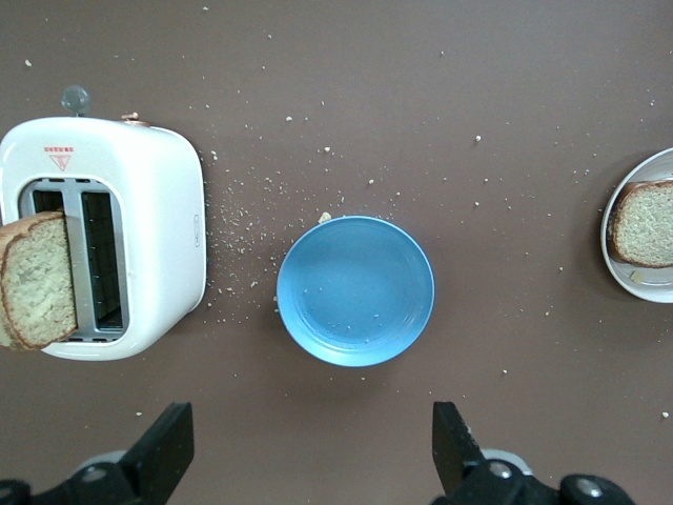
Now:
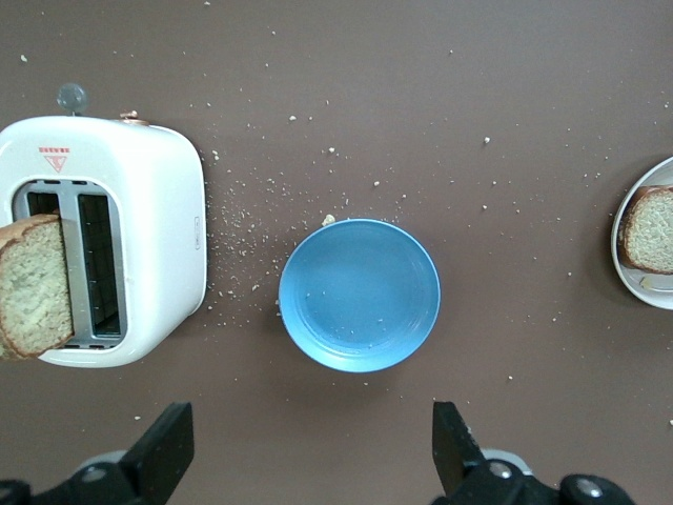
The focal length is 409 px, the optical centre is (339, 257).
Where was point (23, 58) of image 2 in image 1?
[28, 63]
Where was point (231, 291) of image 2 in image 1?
[230, 288]
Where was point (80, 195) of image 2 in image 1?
[83, 192]
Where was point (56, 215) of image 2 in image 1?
[60, 212]
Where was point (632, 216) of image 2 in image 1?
[620, 211]
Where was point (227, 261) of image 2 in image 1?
[226, 259]
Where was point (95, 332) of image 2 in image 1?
[98, 326]
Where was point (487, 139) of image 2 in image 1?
[478, 137]
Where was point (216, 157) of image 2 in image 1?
[214, 157]
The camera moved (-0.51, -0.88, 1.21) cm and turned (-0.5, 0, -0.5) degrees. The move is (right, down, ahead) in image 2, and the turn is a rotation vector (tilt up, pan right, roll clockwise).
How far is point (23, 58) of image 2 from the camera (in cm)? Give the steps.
In image 1: (28, 63)
Lens distortion: small
With the camera's turn undone = (28, 63) rotated by (0.5, 0, 0.5) degrees = (28, 56)
Disparity in x = 28 − 23 = 5 px, too small to triangulate
Estimated depth ≈ 45.4 cm
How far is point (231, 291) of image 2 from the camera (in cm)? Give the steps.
In image 1: (230, 288)
Lens distortion: small
With the camera's turn undone = (230, 288) rotated by (0.5, 0, 0.5) degrees = (230, 283)
Disparity in y = 283 − 291 = -8 px, too small to triangulate
Estimated depth ≈ 52.1 cm
